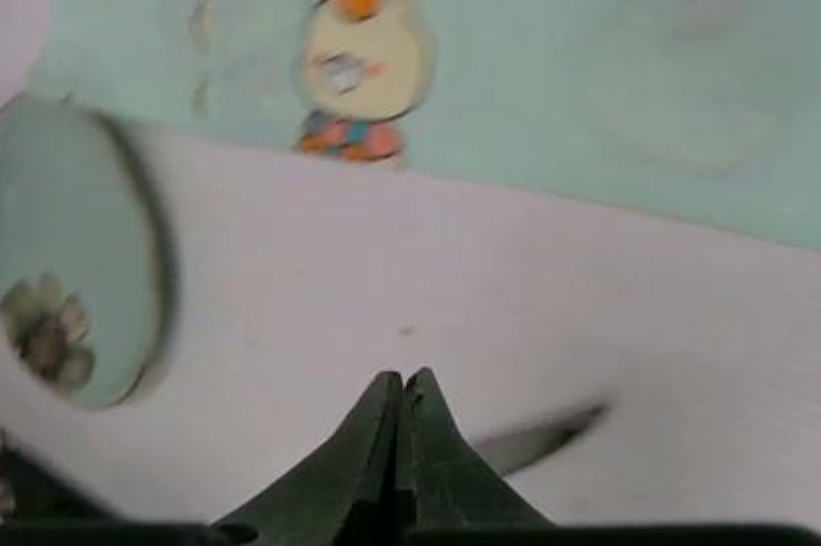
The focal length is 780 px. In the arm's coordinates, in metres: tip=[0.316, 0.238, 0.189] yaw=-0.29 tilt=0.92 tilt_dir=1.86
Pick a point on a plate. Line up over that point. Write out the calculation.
Plate: at (69, 250)
Going straight down, the gripper lands at: (684, 283)
Offset right in the picture ~ -0.395 m
Offset up in the picture ~ -0.006 m, after correcting for the viewing angle (in raw pixels, the point is above the landing spot)
Picture right, in the arm's axes = (cos(yaw), sin(yaw)) = (cos(-0.29), sin(-0.29)) = (0.958, -0.286)
Picture up, in the arm's axes = (-sin(yaw), cos(yaw)) = (0.286, 0.958)
Move = offset right * picture right + offset up * picture up = -0.395 * (0.958, -0.286) + (-0.006) * (0.286, 0.958) = (-0.380, 0.107) m
Target = tip + move = (0.316, 0.238) + (-0.380, 0.107) = (-0.064, 0.345) m
Length of the move = sqrt((-0.380)**2 + 0.107**2) = 0.395 m
Lined up to begin with (within 0.02 m)? 0.395 >= 0.02, so no
